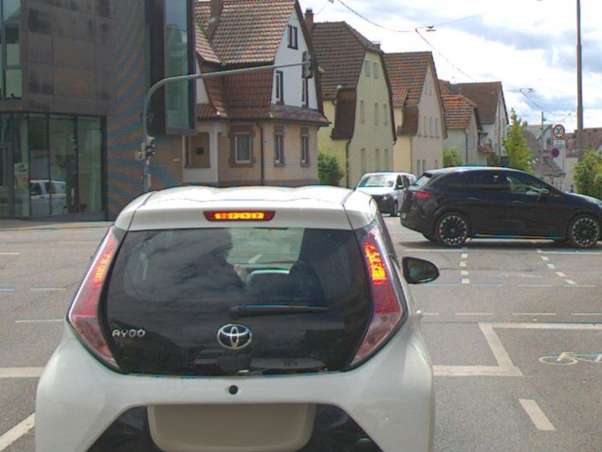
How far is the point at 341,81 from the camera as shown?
248 ft

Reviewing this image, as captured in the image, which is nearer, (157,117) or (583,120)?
(157,117)

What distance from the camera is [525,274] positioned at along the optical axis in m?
20.0

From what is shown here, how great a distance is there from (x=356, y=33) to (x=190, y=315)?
246ft

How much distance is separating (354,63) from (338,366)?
72219mm

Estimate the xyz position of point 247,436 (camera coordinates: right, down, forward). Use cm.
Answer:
(-20, 75, 468)

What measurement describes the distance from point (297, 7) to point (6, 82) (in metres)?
25.8

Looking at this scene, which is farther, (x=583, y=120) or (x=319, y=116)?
(x=319, y=116)

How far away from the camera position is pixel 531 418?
7.74 metres

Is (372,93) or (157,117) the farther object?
(372,93)

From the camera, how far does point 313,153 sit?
6884 cm

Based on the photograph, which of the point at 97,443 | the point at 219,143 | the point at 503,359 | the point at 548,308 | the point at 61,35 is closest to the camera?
the point at 97,443

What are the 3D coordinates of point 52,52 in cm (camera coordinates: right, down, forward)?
(-863, -581, 4365)

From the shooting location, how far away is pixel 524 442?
7.17 meters

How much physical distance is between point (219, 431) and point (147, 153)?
43690mm

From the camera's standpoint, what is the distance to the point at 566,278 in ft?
62.9

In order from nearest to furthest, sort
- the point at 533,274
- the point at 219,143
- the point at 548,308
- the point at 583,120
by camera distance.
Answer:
the point at 548,308, the point at 533,274, the point at 583,120, the point at 219,143

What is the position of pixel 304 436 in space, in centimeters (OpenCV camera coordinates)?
(2, 76, 473)

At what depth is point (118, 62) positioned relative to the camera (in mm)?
48749

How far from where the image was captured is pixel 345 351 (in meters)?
4.92

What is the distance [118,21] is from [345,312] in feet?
149

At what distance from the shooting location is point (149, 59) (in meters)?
52.0

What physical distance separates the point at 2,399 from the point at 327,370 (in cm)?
439
